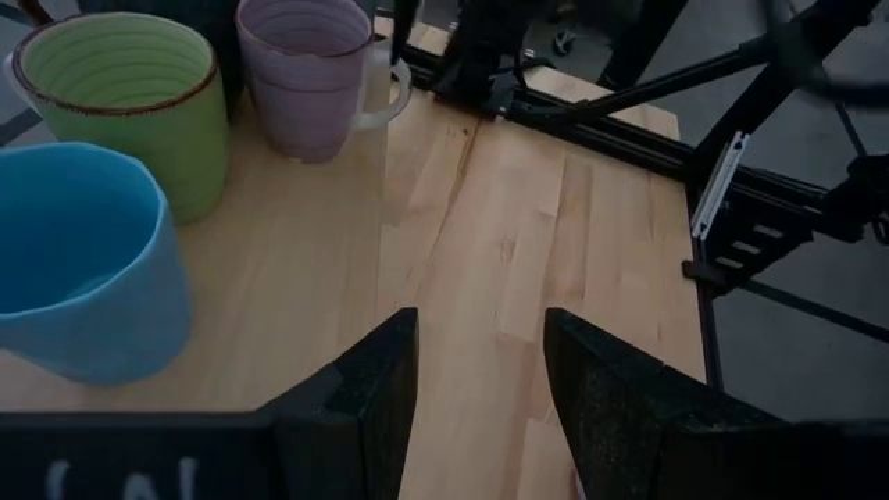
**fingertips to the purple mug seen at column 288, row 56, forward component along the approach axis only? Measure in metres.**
The fingertips would come level with the purple mug seen at column 288, row 56 after a forward move of 0.194 m.

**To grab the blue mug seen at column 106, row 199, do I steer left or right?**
Horizontally, the blue mug seen at column 106, row 199 is offset from the gripper to the left.

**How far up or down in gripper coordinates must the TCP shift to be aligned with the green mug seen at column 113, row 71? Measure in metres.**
The gripper's vertical error to the green mug seen at column 113, row 71, expressed in its own frame, is 0.066 m up.

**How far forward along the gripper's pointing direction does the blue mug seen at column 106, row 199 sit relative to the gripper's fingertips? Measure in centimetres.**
The along-axis distance from the fingertips to the blue mug seen at column 106, row 199 works out to 11.6 cm.

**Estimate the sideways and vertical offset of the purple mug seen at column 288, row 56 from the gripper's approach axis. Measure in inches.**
The in-plane displacement from the gripper axis to the purple mug seen at column 288, row 56 amounts to 4.2 in to the left and 3.0 in up.

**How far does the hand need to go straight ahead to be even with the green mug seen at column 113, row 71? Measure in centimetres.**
To be level with the green mug seen at column 113, row 71, the gripper must still advance 16.0 cm.

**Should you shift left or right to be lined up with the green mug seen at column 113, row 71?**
To center on the green mug seen at column 113, row 71, the arm must translate left.

